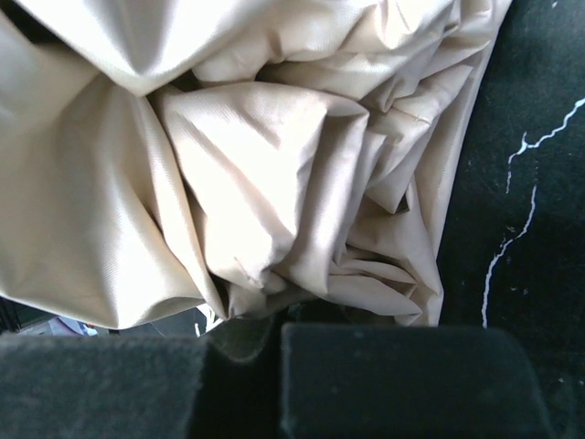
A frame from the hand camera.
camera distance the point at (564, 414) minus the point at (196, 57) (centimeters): 2.5
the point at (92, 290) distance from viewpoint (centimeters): 10.0
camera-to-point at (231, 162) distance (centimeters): 8.1
